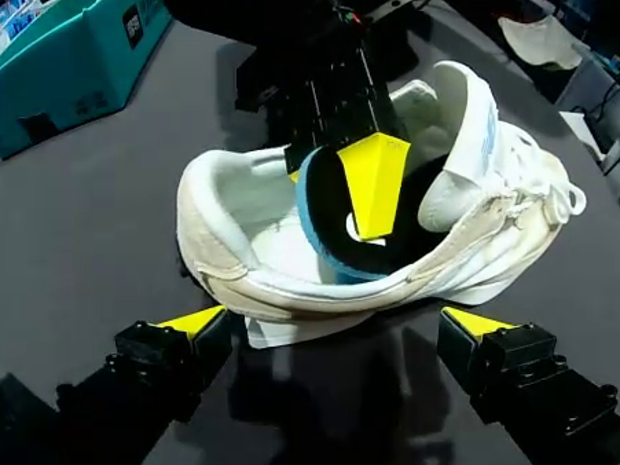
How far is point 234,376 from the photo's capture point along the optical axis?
168 mm

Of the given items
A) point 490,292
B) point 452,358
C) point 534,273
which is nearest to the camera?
point 452,358

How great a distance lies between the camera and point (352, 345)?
0.580ft

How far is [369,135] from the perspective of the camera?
0.099m

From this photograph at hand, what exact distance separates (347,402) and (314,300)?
97 mm

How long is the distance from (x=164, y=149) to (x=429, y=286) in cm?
25.8

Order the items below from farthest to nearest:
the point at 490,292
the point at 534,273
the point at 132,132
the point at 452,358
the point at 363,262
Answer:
the point at 132,132 → the point at 534,273 → the point at 490,292 → the point at 363,262 → the point at 452,358

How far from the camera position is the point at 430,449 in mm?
140

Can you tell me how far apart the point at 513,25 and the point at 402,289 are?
2.106 metres

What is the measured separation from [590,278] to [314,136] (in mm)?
288

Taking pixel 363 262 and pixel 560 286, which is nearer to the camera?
pixel 363 262

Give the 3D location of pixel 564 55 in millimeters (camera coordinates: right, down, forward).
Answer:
(1486, -1039, 976)

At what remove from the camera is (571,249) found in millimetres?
196

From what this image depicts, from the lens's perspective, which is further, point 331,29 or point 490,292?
point 490,292

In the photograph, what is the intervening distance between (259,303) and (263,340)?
0.070 meters

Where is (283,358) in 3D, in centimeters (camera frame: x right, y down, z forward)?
(-1.8, 8.0, 17.4)

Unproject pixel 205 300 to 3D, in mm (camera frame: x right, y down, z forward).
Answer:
(-73, 48, 190)

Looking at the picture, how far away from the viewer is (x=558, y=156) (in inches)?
9.76

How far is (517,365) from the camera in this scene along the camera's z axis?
57 mm

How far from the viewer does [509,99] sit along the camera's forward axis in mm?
292

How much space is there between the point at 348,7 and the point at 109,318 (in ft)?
0.832

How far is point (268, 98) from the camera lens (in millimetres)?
151
